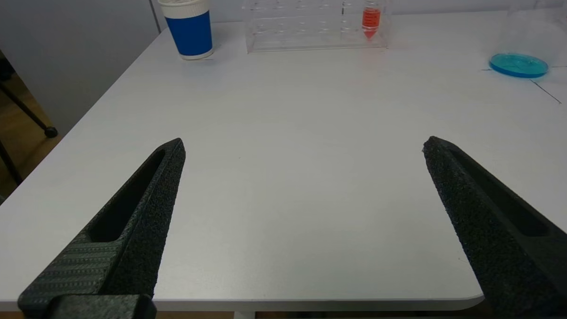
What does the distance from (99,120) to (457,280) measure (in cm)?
42.5

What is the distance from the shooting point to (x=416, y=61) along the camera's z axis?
46.0cm

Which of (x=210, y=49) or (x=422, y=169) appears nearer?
(x=422, y=169)

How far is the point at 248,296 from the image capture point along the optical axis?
20.9 cm

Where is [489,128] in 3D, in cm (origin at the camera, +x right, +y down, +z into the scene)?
(22.5, -3.4, 32.9)

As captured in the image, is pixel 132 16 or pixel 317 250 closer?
pixel 317 250

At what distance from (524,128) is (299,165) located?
24.9cm

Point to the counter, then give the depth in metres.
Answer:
(291, 153), 0.318 metres

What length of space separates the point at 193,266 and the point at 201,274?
0.40 inches

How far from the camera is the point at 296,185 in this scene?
0.284 metres

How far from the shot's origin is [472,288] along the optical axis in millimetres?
203

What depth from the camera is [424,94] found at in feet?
1.277

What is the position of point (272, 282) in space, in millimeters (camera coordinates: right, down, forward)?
(-8, 87, 217)

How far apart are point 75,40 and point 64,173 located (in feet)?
1.922

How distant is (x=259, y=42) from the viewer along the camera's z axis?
1.714 feet

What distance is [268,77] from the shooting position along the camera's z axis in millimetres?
449

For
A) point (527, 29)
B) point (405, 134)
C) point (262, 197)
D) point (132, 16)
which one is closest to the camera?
point (262, 197)

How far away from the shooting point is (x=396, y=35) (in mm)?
543
